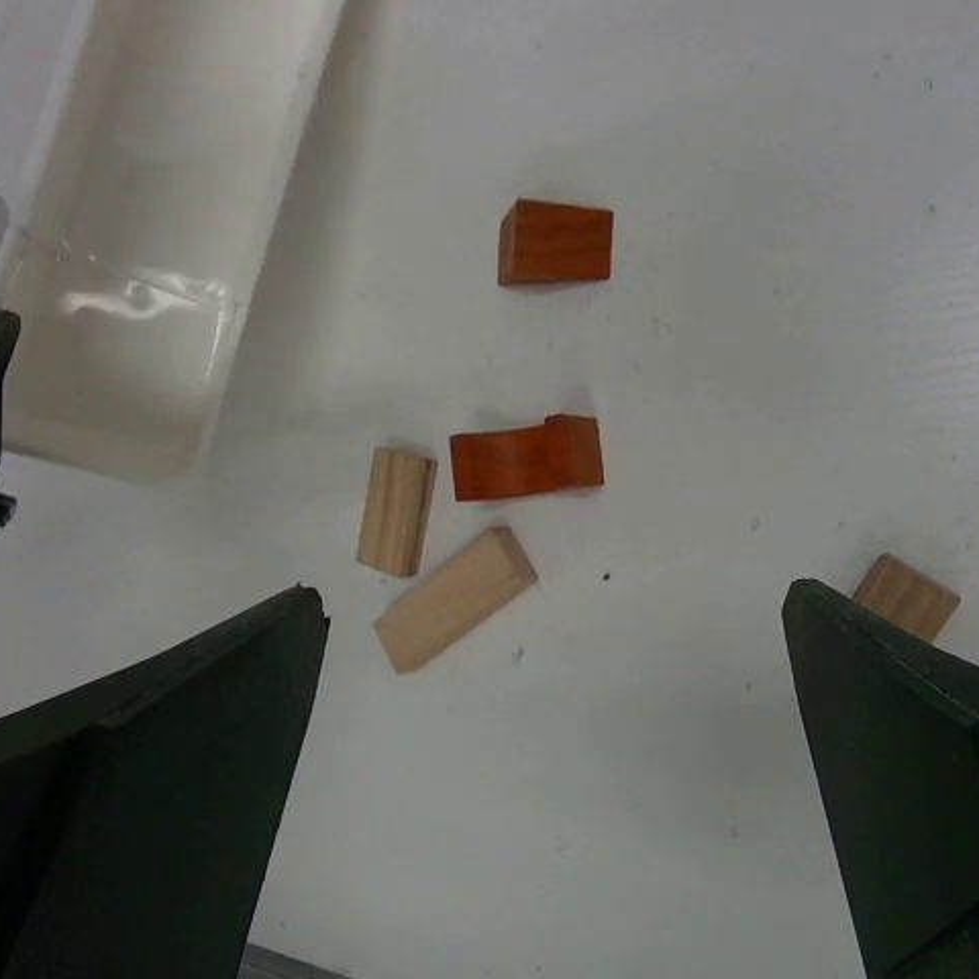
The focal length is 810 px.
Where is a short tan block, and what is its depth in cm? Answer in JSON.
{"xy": [396, 512], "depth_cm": 38.7}
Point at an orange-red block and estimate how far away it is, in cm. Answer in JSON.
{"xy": [553, 241], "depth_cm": 33.7}
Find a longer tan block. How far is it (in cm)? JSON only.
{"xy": [455, 596], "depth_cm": 37.6}
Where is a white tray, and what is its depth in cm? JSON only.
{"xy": [149, 223], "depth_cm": 37.6}
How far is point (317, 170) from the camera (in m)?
0.427
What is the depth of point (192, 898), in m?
0.099
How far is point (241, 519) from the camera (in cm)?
46.3
